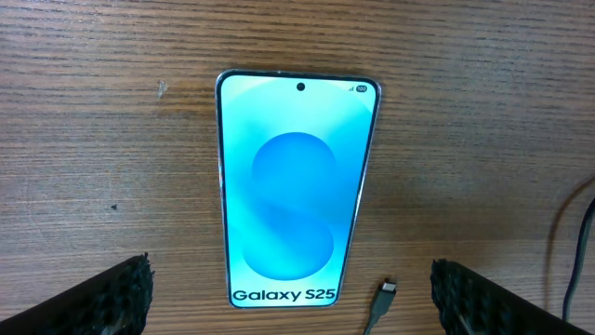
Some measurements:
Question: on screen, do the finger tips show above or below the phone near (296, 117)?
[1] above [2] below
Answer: 2

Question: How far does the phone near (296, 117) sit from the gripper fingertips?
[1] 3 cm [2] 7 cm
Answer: 2

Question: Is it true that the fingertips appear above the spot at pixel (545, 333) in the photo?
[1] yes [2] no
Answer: 1

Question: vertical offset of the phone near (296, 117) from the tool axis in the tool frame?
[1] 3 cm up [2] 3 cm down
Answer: 1

